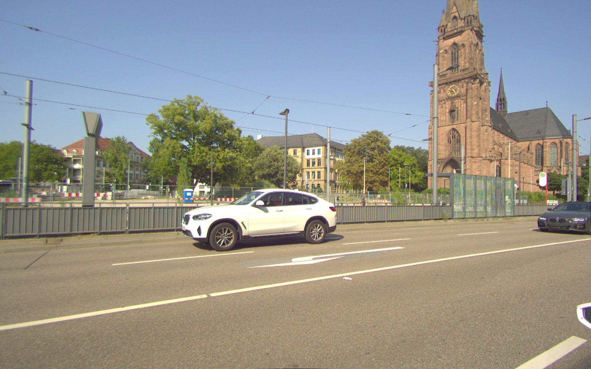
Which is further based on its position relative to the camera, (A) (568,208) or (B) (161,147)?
(B) (161,147)

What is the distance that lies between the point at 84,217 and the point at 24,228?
1341mm

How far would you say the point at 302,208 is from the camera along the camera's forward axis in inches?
357

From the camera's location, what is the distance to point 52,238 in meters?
8.44

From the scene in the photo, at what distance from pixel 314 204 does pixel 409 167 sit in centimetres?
7415

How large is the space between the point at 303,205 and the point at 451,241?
4.76 m

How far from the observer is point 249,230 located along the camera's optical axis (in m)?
8.13

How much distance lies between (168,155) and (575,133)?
5909 centimetres

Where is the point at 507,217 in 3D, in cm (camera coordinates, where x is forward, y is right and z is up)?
(2121, 1465, -205)

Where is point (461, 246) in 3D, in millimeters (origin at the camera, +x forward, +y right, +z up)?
(8518, 4600, -1610)

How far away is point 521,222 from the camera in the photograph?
18.0 metres

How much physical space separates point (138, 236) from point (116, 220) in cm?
77

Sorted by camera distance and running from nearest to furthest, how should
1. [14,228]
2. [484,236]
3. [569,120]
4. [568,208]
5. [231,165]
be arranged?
[14,228] < [484,236] < [568,208] < [569,120] < [231,165]

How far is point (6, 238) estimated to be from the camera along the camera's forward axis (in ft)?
26.1

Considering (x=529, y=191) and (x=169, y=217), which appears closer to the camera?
(x=169, y=217)

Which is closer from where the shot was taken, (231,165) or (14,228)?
(14,228)

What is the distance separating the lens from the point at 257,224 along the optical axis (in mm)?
8248

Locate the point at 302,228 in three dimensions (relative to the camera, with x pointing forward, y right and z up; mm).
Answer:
(9038, 138, -1209)

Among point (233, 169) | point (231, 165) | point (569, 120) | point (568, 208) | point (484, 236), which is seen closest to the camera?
point (484, 236)

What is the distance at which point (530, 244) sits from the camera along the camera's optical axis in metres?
9.14

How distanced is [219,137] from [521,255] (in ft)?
200

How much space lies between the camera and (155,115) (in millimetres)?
58609

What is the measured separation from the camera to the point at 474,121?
257 feet
